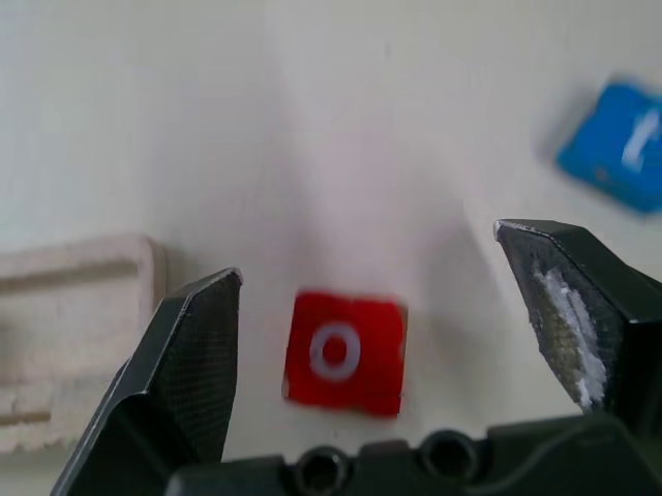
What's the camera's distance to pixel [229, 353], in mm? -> 91 millimeters
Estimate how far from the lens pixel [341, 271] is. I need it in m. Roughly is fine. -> 0.12 meters
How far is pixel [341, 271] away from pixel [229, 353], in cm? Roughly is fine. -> 4 centimeters
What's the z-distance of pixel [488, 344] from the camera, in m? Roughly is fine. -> 0.11 meters
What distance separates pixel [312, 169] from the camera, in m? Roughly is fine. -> 0.13 meters
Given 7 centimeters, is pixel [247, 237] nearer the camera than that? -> No
